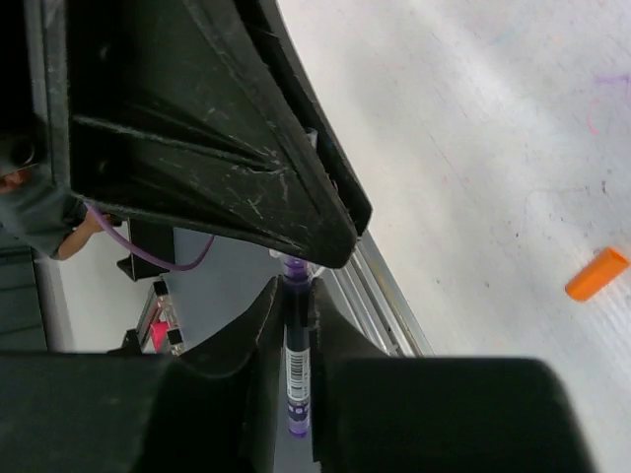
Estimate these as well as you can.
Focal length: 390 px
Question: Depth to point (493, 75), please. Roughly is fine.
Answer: Around 0.23 metres.

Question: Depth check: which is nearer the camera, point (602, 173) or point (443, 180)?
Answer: Point (602, 173).

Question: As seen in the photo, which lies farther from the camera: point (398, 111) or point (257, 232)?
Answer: Point (398, 111).

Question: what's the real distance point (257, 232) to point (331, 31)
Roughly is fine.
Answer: Around 0.29 metres.

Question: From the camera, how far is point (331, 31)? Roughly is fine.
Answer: Around 0.34 metres.

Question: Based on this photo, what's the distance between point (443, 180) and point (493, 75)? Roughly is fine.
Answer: Around 0.07 metres.

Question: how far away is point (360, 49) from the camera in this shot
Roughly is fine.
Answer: Around 0.31 metres.

